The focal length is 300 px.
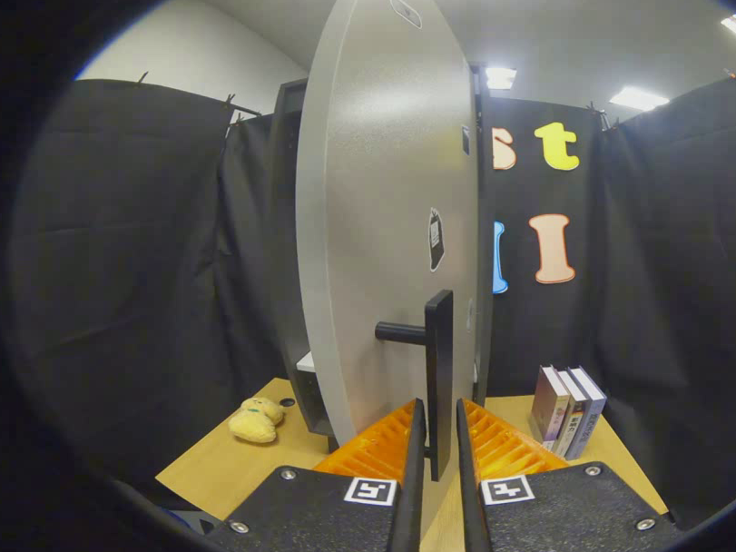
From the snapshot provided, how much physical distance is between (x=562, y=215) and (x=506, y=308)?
519 millimetres

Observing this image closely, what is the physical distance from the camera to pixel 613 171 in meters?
0.866

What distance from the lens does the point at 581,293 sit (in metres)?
1.009

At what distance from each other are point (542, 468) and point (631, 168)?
1.329 metres

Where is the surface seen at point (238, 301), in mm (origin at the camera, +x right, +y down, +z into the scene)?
(-550, 119, 1160)

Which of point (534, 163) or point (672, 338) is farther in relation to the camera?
point (534, 163)

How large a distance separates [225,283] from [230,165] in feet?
1.962

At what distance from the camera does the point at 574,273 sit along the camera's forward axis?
101.9 centimetres

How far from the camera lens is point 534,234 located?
1.075 metres

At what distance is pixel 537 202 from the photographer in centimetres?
106.0

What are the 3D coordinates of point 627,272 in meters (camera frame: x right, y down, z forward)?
(0.970, -0.015, 0.813)

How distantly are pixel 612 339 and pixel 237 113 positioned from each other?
213.0 centimetres

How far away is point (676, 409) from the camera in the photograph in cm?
47.8

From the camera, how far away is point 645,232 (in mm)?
725

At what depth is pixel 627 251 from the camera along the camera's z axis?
81.7cm

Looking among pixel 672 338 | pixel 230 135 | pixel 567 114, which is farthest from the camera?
pixel 230 135
